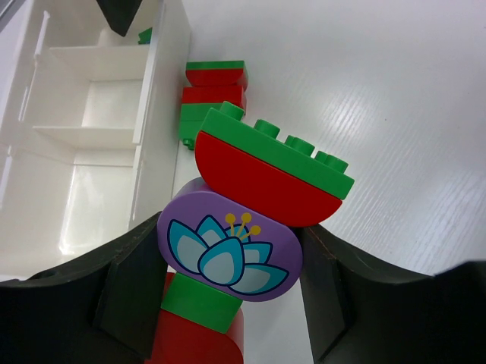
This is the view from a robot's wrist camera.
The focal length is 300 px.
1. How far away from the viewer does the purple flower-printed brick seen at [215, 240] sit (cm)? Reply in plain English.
The range from the camera to the purple flower-printed brick seen at [215, 240] is 12.1 centimetres.
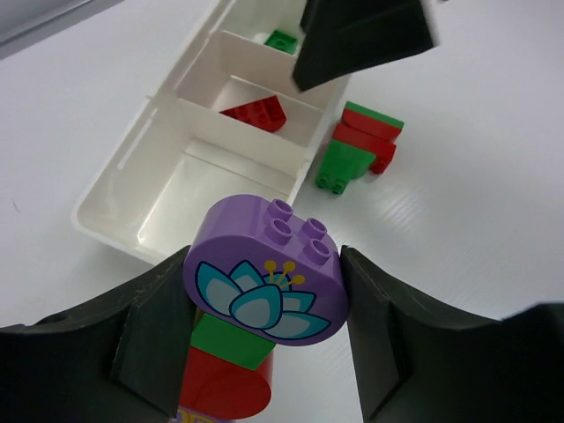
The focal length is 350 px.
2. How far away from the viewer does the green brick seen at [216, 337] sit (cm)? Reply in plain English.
The range from the camera to the green brick seen at [216, 337] is 13.3 centimetres.
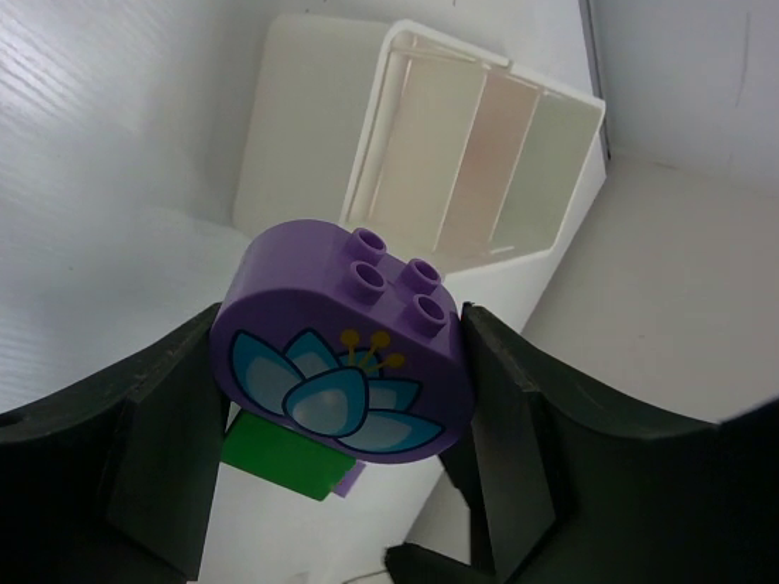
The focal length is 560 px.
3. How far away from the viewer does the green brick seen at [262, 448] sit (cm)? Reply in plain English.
The range from the camera to the green brick seen at [262, 448] is 13.3 centimetres.
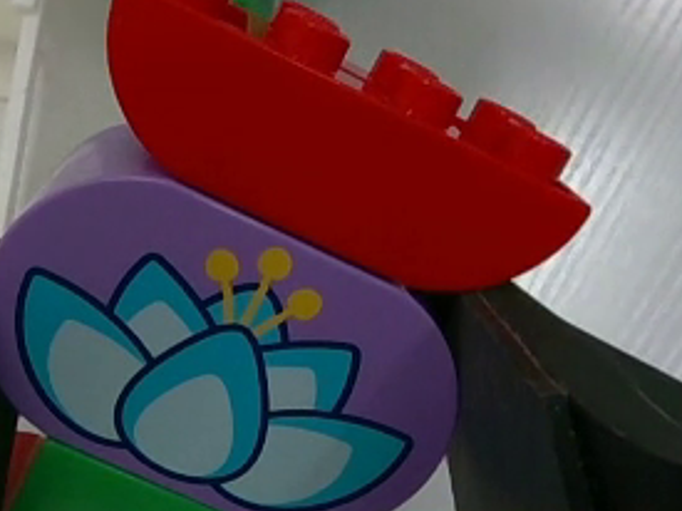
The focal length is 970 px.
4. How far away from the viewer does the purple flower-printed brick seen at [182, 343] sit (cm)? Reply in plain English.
The range from the camera to the purple flower-printed brick seen at [182, 343] is 12.1 centimetres.
